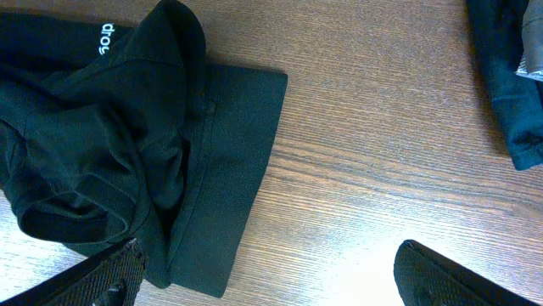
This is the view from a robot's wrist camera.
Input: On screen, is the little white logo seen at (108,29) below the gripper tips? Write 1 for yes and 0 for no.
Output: 0
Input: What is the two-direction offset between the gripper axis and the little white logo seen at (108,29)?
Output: 0.145 meters to the left, then 0.070 meters up
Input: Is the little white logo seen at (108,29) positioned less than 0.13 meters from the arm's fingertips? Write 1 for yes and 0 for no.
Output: 0
